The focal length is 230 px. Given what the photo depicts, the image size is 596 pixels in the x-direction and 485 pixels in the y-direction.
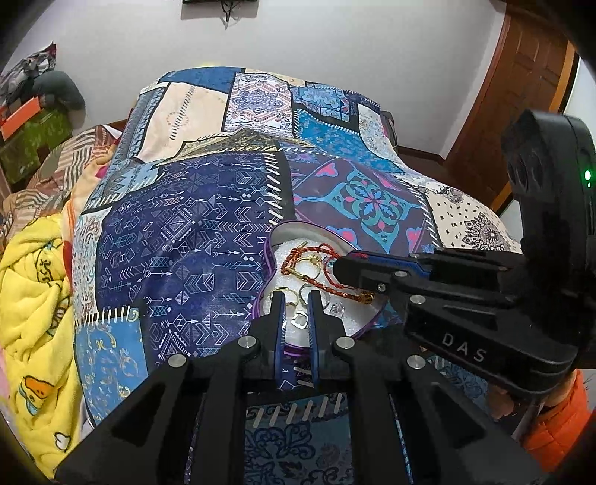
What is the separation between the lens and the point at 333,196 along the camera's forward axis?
0.239 m

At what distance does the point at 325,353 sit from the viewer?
7.6 cm

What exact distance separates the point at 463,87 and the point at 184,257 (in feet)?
7.607

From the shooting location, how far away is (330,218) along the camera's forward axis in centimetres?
22.7

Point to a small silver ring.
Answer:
[299, 320]

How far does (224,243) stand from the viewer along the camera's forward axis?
0.607ft

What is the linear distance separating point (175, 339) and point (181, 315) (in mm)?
19

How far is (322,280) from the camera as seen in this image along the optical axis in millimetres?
160

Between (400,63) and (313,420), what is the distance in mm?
1809

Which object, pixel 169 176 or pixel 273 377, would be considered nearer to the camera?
pixel 273 377

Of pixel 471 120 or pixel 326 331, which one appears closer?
pixel 326 331

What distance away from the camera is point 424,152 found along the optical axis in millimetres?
1831

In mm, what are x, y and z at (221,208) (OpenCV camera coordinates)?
(-69, -29, 195)

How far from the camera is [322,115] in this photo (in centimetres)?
58.0

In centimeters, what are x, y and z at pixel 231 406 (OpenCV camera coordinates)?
(-1.8, 4.5, 4.8)

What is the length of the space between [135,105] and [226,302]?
56.4 centimetres

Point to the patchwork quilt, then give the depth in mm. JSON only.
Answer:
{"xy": [194, 239], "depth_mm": 175}

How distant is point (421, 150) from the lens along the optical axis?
1.819 metres

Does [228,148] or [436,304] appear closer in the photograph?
[436,304]
